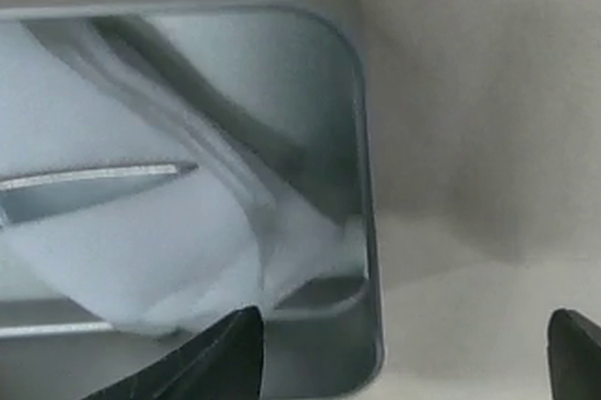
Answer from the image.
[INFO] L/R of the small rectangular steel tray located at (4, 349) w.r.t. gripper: Left.
